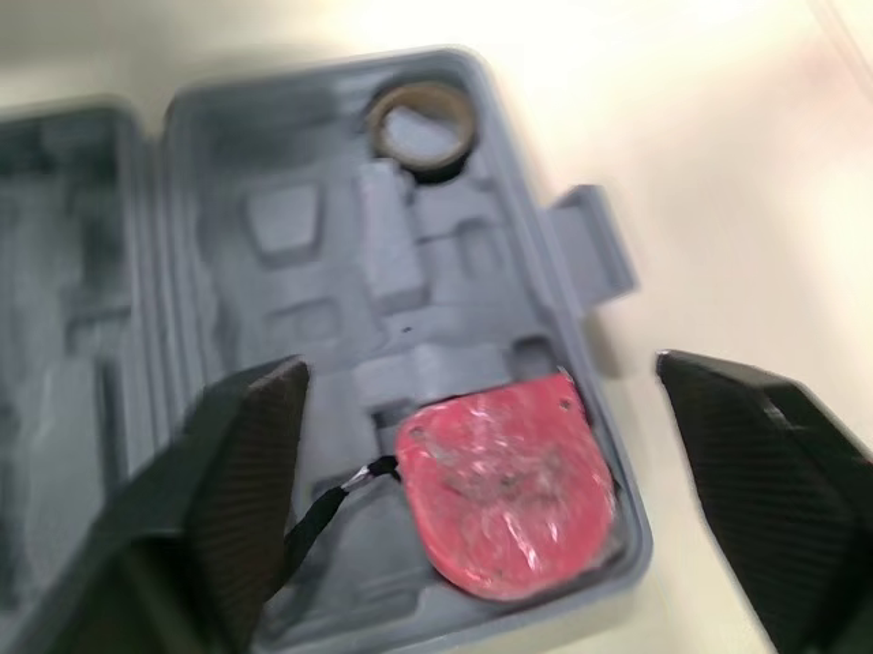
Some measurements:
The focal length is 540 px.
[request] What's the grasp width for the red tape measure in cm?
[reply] 5.7 cm
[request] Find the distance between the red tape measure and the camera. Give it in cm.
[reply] 15.0 cm
